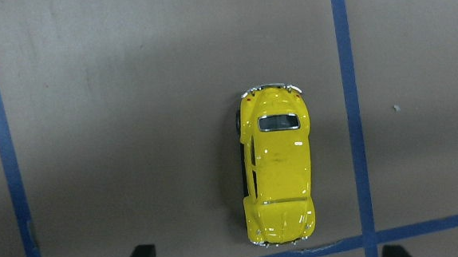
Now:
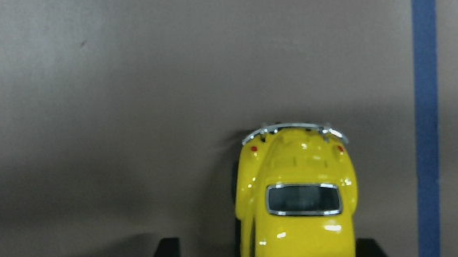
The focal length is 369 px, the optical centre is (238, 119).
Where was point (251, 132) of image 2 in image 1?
[245, 92]
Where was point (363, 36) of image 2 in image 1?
[306, 31]
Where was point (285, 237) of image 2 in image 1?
[270, 142]
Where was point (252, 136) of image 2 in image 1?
[246, 93]
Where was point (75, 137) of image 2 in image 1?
[139, 103]
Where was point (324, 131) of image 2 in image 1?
[288, 87]
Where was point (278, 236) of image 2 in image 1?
[266, 142]
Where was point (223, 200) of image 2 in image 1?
[231, 136]
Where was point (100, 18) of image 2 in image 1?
[151, 31]
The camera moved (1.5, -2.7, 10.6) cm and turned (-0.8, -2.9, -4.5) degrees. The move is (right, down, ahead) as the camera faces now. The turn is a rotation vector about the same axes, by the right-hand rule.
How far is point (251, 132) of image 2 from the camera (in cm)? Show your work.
Match in image 1: (245, 92)
Lens distortion: small
Without the rotation = (245, 92) rotated by (0.8, 2.9, 4.5) degrees = (266, 88)
Parallax in y = 88 − 132 = -44 px
Pixels from centre = 88 − 119 = -31 px
Depth = (focal length × move down − pixels from centre × move ahead) ÷ parallax = (369 × (-2.7) − (-31) × 10.6) ÷ (-44) = (-996.3 − (-328.6)) ÷ (-44) = -667.7 ÷ (-44) = 15.2 cm
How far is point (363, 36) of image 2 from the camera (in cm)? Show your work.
Match in image 1: (306, 31)
Lens distortion: small
Without the rotation = (306, 31) rotated by (0.8, 2.9, 4.5) degrees = (333, 31)
Parallax in x = 333 − 363 = -30 px
Pixels from centre = 333 − 238 = 95 px
Depth = (focal length × move right − pixels from centre × move ahead) ÷ parallax = (369 × 1.5 − 95 × 10.6) ÷ (-30) = (553.5 − 1007) ÷ (-30) = -453.5 ÷ (-30) = 15.1 cm
